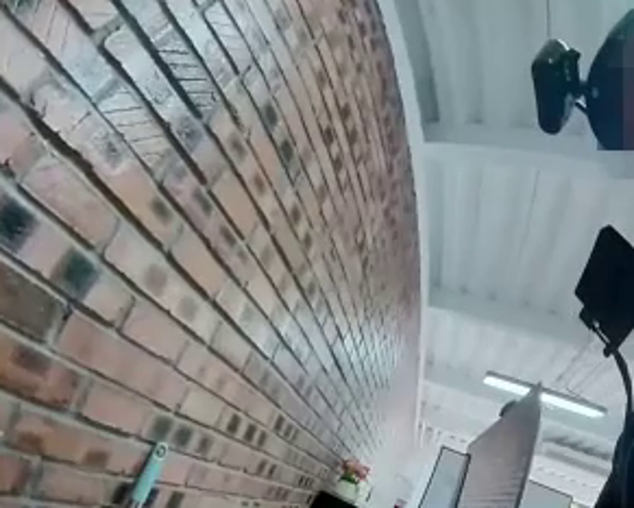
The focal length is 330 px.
<question>delta depth the spot at (484,319) vs the spot at (406,487)?</question>
<answer>1.12 metres</answer>
<question>delta depth the spot at (133,482) vs the spot at (75,328)?</question>
<answer>0.06 metres</answer>
<question>delta depth the spot at (521,352) vs the spot at (188,131)?</question>
<answer>2.81 metres</answer>
<question>Distance from the spot at (406,487) to the spot at (188,131)?</question>
<answer>2.18 metres</answer>
